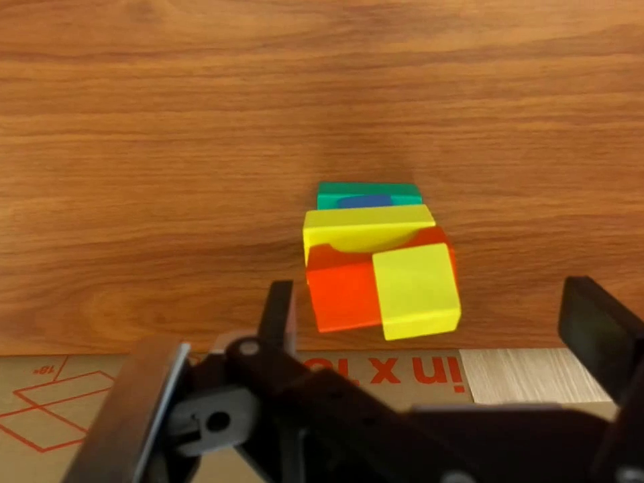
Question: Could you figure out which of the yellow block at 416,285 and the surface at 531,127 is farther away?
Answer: the surface at 531,127

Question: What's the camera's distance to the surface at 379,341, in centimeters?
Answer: 36.9cm

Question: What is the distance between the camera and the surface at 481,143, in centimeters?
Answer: 30.7cm

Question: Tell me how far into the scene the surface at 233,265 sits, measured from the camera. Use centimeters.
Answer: 34.9cm

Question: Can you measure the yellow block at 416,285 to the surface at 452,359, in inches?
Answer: 7.0in

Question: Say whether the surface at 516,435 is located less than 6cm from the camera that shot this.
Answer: no

